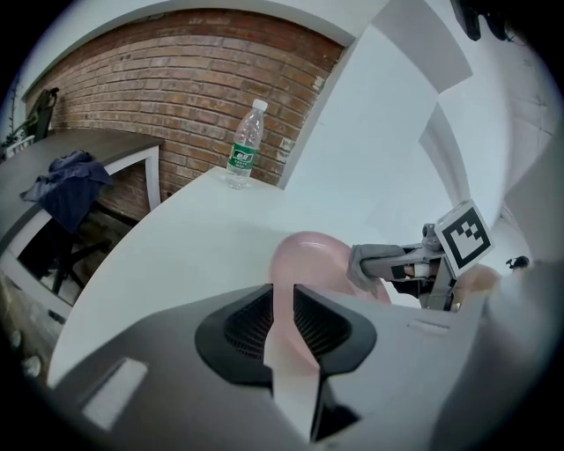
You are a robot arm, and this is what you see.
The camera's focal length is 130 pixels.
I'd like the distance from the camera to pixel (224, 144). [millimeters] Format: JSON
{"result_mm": 520}
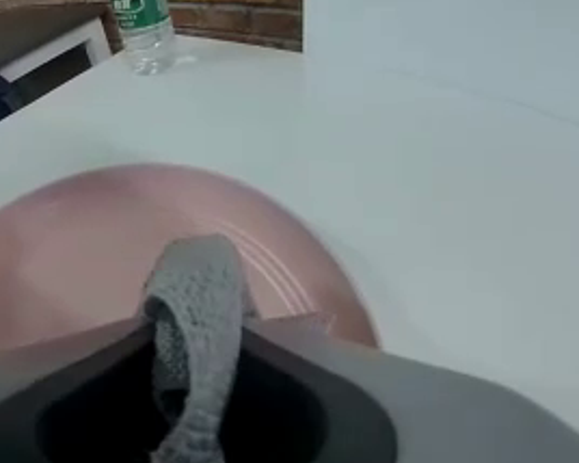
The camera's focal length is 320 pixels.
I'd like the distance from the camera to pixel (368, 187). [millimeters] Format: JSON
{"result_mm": 234}
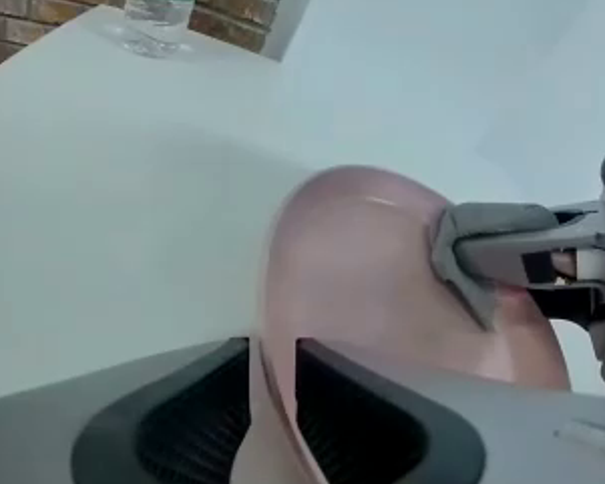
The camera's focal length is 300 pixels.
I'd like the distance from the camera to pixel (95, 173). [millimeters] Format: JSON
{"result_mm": 146}
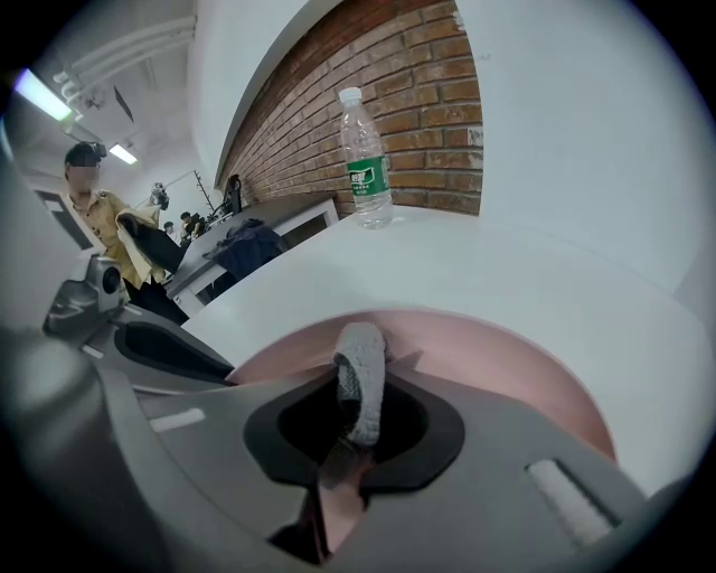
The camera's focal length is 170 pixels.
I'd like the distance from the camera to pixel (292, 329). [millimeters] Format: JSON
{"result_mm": 164}
